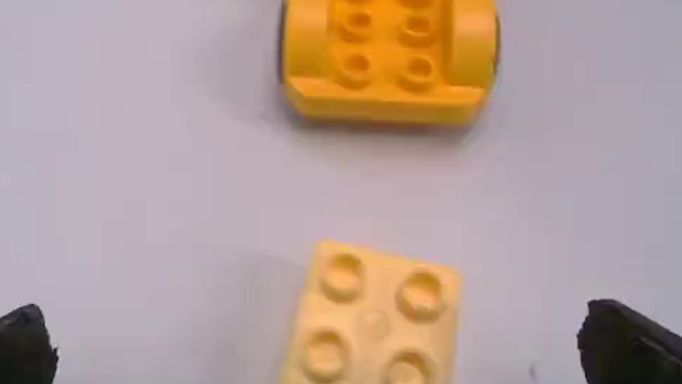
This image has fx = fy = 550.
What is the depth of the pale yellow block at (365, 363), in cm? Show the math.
Physical size: about 3.0 cm
Endpoints: (288, 352), (450, 376)
Size in the image = sqrt((450 - 288)^2 + (376 - 352)^2) = 164 px
Distance from the camera = focal length * physical size / size in the image = 550 * 3.0 / 164 = 10.1 cm
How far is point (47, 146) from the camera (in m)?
0.160
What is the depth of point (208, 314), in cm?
13.3
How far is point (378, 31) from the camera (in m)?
0.156
